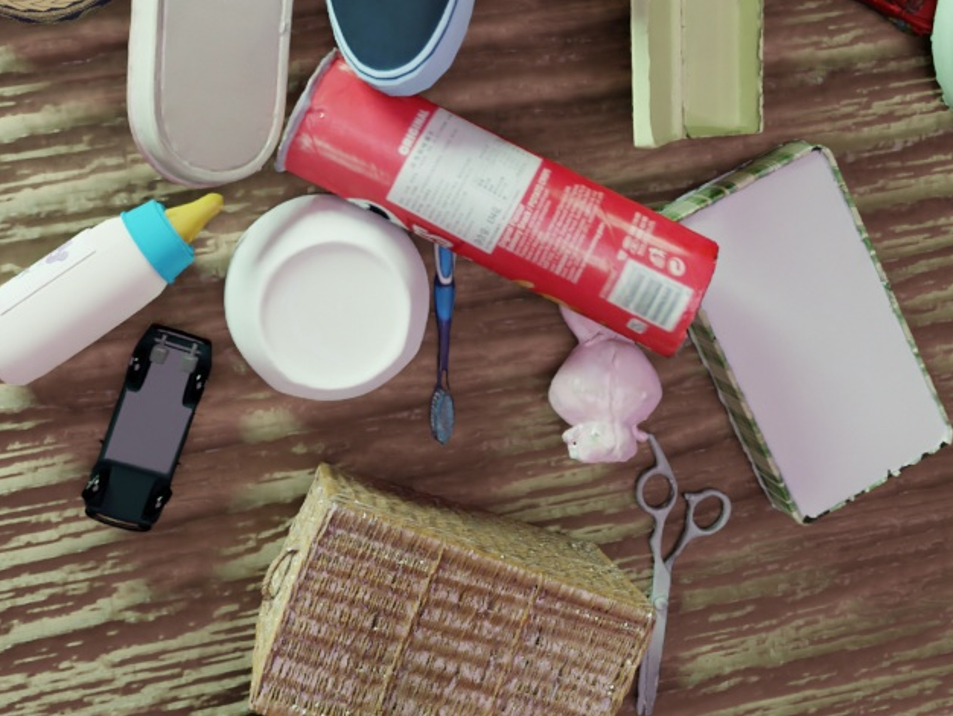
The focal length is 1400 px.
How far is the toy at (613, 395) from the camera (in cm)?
80.0
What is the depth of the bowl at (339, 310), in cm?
75.5
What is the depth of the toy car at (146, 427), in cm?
76.0
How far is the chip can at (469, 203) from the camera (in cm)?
74.1
